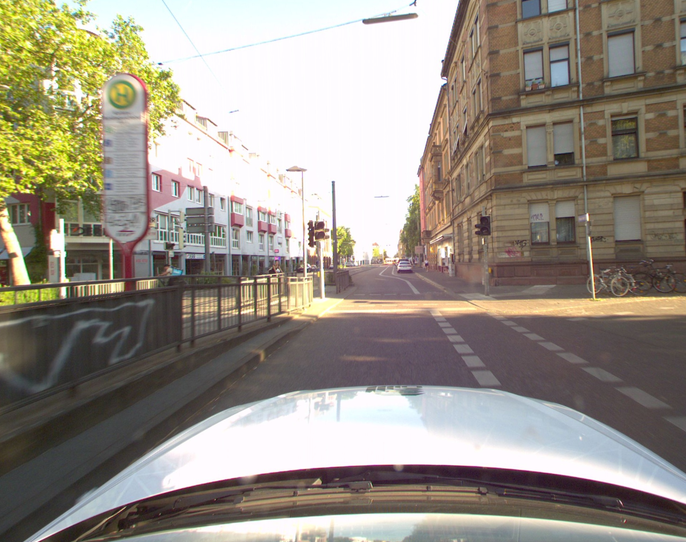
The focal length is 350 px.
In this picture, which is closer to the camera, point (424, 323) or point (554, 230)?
point (424, 323)

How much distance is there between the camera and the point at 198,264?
43.7 metres

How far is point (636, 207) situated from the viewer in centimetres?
1384

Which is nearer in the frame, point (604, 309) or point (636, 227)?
point (604, 309)

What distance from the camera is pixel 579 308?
8554 mm

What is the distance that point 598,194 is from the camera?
46.6 ft

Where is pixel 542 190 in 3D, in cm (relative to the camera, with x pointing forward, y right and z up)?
(1516, 955, 375)

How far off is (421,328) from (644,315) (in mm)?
5241

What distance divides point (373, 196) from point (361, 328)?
1213 inches

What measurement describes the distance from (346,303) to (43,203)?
79.7ft

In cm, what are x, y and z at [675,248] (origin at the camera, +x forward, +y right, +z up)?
(1310, 1444, 92)

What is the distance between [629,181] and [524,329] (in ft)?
41.2

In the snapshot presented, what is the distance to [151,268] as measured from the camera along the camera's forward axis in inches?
1199

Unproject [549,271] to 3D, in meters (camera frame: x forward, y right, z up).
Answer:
(15.24, 9.86, -0.03)

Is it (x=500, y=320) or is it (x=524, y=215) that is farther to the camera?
(x=524, y=215)

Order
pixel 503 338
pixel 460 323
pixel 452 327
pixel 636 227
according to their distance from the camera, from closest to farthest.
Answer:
pixel 503 338
pixel 452 327
pixel 460 323
pixel 636 227

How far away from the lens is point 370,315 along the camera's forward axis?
926 centimetres

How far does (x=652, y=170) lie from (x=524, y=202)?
17.7 feet

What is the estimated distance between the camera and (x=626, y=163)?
13629 millimetres

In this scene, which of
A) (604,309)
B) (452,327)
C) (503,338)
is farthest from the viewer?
(604,309)

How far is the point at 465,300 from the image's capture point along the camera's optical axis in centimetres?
1177

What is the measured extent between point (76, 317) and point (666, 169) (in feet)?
64.3

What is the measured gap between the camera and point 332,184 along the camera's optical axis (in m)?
21.9
